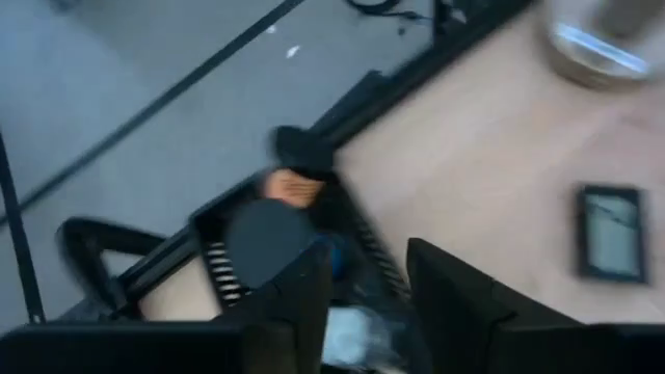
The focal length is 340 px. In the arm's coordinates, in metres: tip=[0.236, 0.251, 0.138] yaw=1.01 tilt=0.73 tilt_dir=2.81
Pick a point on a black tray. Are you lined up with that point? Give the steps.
Black tray: at (368, 241)
Spot straight below the gripper: (387, 278)
Gap right in the image ≈ -0.010 m
Gap up in the image ≈ 0.023 m
Image right, in the arm's axes = (cos(yaw), sin(yaw)) = (cos(1.01), sin(1.01)) = (0.532, 0.847)
Image up, in the arm's axes = (-sin(yaw), cos(yaw)) = (-0.847, 0.532)
Move = gap right × image right + gap up × image up = -0.010 × (0.532, 0.847) + 0.023 × (-0.847, 0.532) = (-0.025, 0.004) m
New position = tip + move = (0.236, 0.251) + (-0.025, 0.004) = (0.211, 0.255) m
Distance to move = √((-0.025)² + 0.004²) = 0.025 m
Lined up (within 0.02 m)? 0.025 ≥ 0.02, so no
